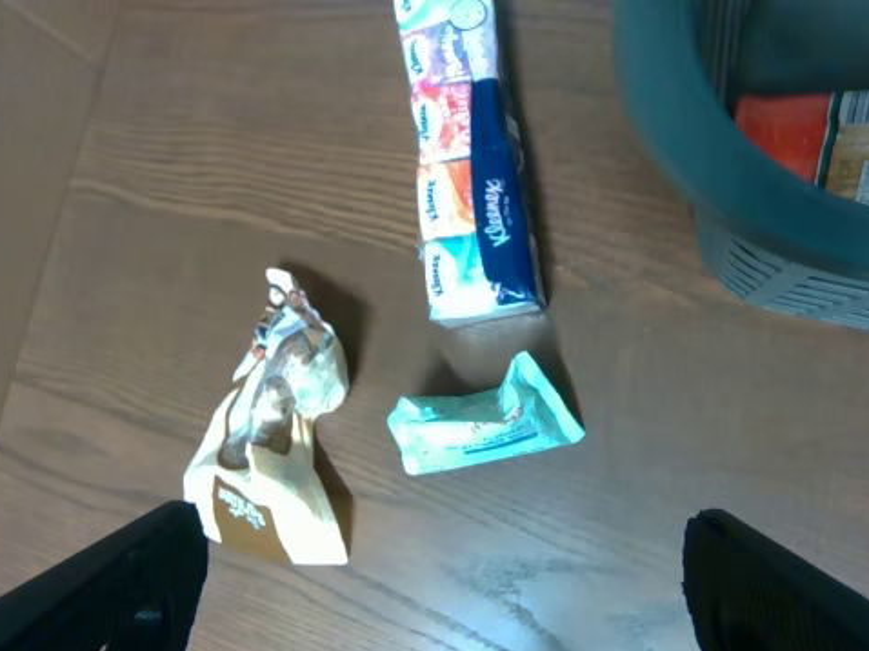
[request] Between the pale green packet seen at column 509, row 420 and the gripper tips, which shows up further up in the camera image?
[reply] the pale green packet seen at column 509, row 420
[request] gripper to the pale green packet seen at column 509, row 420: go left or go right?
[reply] right
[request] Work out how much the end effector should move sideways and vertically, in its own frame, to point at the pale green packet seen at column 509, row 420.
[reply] 1.6 in right / 5.6 in down
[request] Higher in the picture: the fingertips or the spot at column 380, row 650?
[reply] the fingertips
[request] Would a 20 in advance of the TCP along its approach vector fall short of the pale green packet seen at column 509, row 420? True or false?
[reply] false
